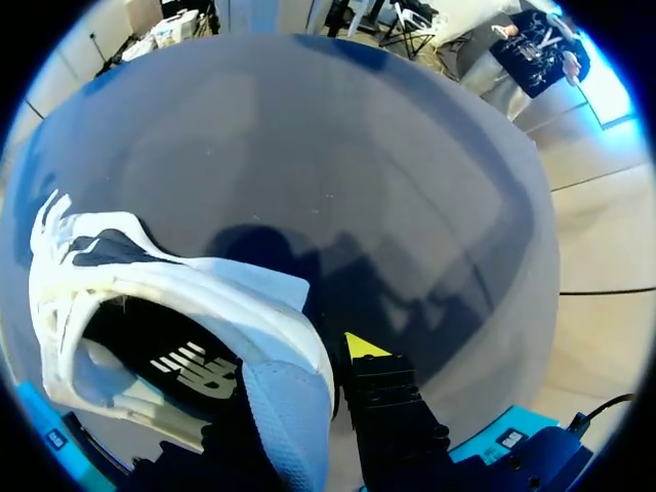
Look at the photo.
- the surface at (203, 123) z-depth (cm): 15.8
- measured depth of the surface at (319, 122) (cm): 18.4
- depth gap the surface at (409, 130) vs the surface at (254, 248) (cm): 4.8
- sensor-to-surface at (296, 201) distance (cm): 17.2
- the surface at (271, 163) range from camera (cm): 17.0
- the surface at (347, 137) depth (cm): 18.9
